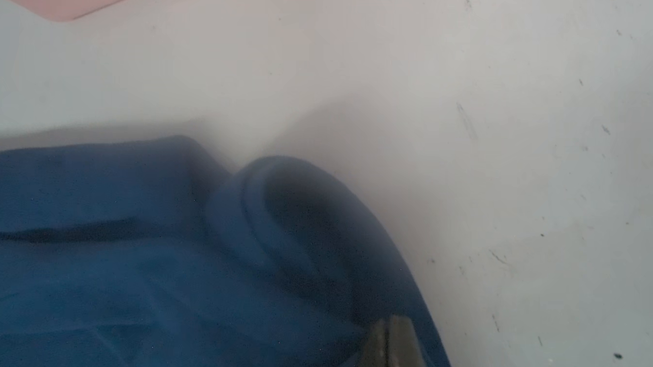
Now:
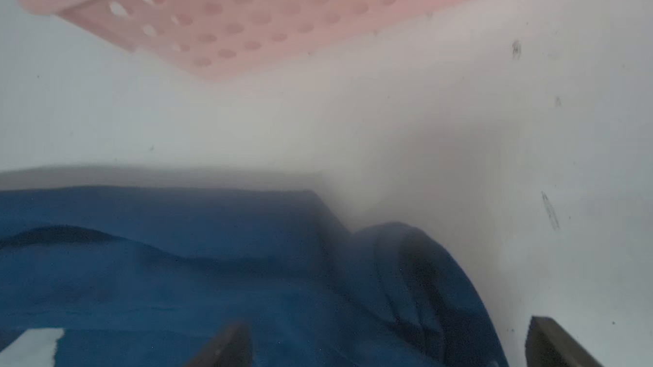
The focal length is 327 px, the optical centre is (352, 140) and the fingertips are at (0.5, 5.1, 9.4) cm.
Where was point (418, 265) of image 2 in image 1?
[306, 203]
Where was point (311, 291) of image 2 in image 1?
[179, 252]
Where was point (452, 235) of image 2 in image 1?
[367, 162]
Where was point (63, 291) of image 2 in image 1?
out of view
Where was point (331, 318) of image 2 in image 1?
[204, 276]
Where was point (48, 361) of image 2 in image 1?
out of view
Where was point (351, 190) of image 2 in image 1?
[239, 130]
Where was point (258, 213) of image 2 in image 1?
[114, 167]
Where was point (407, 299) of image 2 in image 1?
[292, 245]
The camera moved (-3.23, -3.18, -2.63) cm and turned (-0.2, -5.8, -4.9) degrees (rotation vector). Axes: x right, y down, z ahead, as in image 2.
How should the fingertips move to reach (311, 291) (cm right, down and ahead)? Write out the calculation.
Same point in image 1: (179, 252)
Lens distortion: small
Without the rotation = (179, 252) rotated by (0.2, 5.8, 4.9) degrees = (211, 232)
Parallax in x = 211 - 311 = -100 px
Pixels from centre = 211 - 352 = -141 px
Depth = (focal length * move right - pixels from centre * move ahead) / parallax = (327 * (-3.23) - (-141) * (-2.63)) / (-100) = (-1056.21 - 370.83) / (-100) = -1427.04 / (-100) = 14.3 cm
Right of the camera ≈ -1.8 cm
Down from the camera ≈ 6.2 cm
From the fingertips = (right, down, depth) - fingertips = (-1.8, 6.2, 14.3) - (0.5, 5.1, 9.4) = (-2.3, 1.1, 4.9) cm
Between the fingers? no
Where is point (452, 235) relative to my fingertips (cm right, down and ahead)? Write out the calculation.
Same point in image 1: (367, 162)
Lens distortion: small, but non-square pixels can throw off triangulation
Depth by eye ≈ 15.7 cm
Right of the camera ≈ 4.8 cm
Down from the camera ≈ 4.2 cm
From the fingertips = (right, down, depth) - fingertips = (4.8, 4.2, 15.7) - (0.5, 5.1, 9.4) = (4.3, -0.9, 6.3) cm
Between the fingers? no
